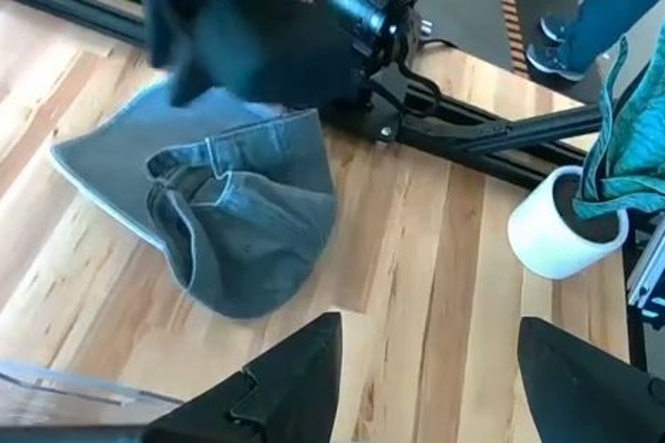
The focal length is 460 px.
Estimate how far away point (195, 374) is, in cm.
34.2
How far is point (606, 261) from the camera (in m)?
0.524
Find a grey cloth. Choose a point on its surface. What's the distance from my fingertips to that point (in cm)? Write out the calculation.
Where the fingertips would meet: pixel (442, 339), depth: about 11.0 cm
Grey cloth: pixel (208, 171), depth: about 36.9 cm
Forward = object depth - fingertip depth = 36.9 - 11.0 = 25.9 cm
Right of the fingertips: about -16.4 cm
Down from the fingertips: about -9.0 cm
Straight-line distance = sqrt(forward^2 + right^2 + down^2) = sqrt(25.9^2 + (-16.4)^2 + (-9.0)^2) = 31.9 cm
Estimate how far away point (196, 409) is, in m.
0.062
